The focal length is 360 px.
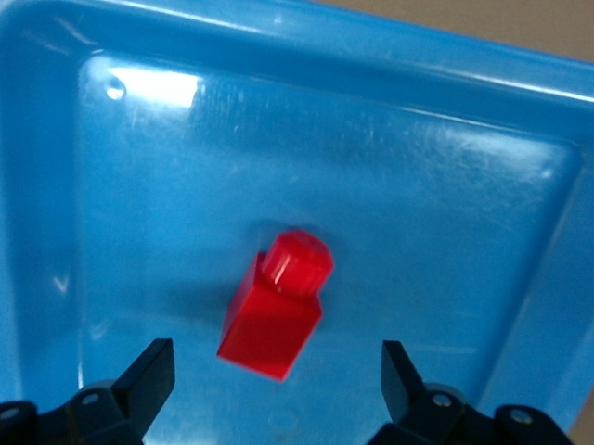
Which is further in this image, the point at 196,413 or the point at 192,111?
the point at 196,413

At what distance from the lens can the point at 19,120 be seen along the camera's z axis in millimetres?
118

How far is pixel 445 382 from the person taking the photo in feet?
0.645

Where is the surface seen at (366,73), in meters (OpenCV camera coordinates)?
(0.023, -0.053, 0.125)

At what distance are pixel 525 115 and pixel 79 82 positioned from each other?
17.0cm

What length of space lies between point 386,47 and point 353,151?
0.148 ft

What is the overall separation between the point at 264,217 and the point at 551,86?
4.60 inches

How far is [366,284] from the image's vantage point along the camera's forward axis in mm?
173

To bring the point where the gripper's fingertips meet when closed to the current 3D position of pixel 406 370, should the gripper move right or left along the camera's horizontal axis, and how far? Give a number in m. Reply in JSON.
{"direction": "right", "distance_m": 0.047}

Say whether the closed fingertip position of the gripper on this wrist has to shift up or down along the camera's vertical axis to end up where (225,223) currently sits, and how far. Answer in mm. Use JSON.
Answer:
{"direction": "up", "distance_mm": 63}

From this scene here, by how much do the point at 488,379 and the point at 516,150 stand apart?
0.125 meters

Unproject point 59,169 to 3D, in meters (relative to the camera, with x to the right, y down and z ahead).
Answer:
(-0.092, -0.022, 0.137)

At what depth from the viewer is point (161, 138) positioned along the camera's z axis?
0.477 feet

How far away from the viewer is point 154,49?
0.419 feet

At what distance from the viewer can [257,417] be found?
0.648 ft

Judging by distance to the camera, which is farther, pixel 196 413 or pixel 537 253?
pixel 196 413

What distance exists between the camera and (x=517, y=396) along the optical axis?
0.611ft

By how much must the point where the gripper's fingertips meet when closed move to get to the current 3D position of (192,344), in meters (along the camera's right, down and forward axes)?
(-0.043, -0.003, 0.015)

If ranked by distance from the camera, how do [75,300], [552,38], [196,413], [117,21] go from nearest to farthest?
[117,21], [552,38], [75,300], [196,413]

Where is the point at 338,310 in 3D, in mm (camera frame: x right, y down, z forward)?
(19, 41, 177)

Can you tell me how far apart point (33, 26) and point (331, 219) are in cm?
12.3

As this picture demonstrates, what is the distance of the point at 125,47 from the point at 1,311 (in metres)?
0.107

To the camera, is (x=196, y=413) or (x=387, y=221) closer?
(x=387, y=221)

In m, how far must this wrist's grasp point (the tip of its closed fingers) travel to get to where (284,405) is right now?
0.048

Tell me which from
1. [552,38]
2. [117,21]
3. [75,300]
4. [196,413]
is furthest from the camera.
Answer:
[196,413]

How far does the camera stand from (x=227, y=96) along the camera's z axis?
14.2cm

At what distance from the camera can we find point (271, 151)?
150 millimetres
